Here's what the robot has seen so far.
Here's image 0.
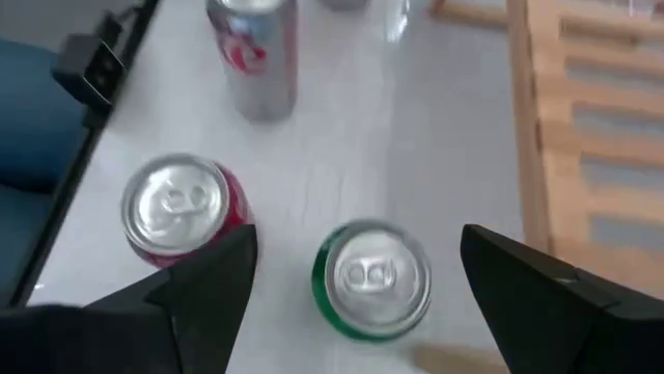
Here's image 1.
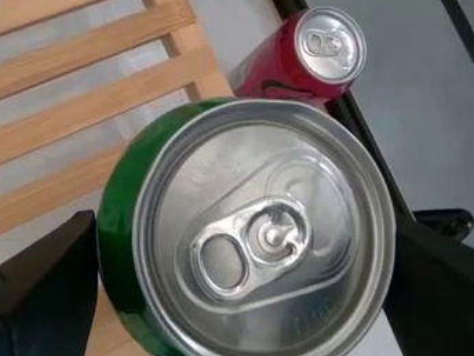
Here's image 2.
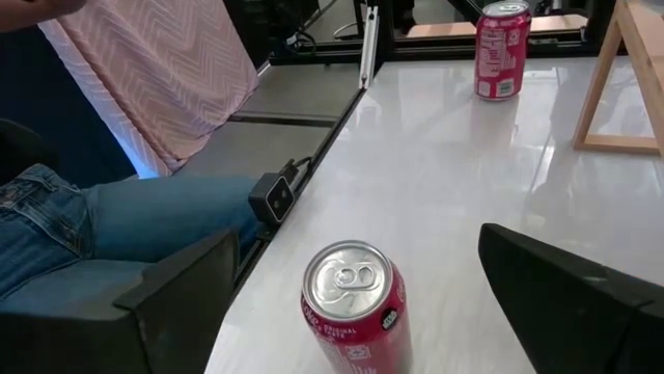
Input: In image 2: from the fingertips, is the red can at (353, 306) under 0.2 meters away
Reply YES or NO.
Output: YES
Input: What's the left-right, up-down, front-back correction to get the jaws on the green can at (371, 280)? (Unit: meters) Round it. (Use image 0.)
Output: right by 0.01 meters; down by 0.05 meters; forward by 0.05 meters
